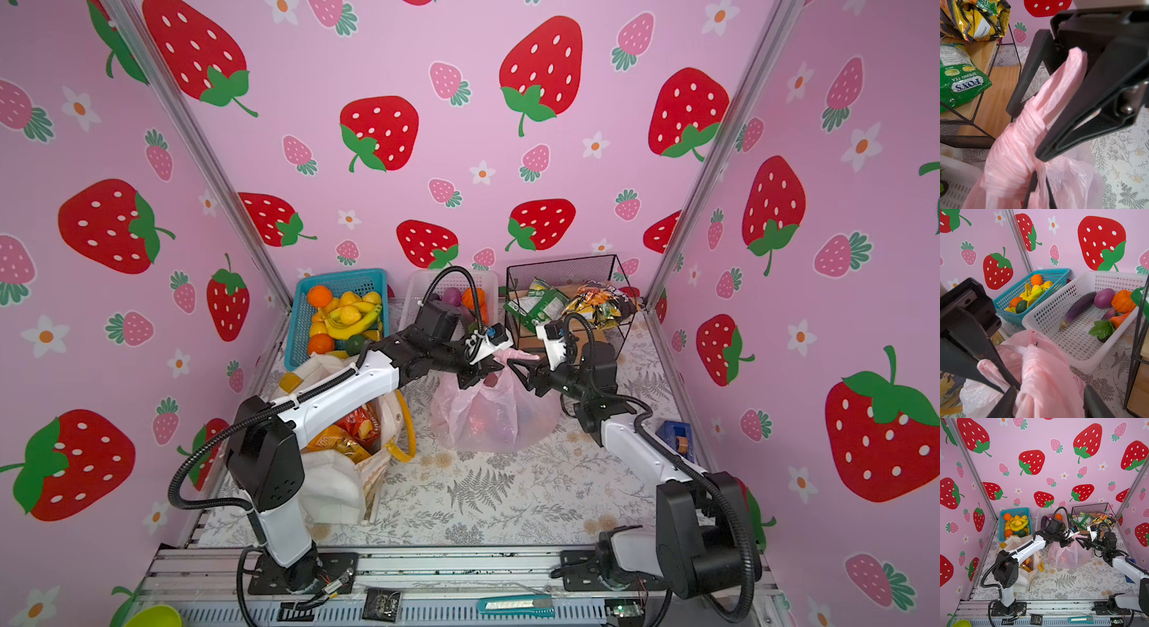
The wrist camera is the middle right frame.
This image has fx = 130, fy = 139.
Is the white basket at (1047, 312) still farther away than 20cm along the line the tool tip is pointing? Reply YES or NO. YES
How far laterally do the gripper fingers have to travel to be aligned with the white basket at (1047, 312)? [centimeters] left 0.3
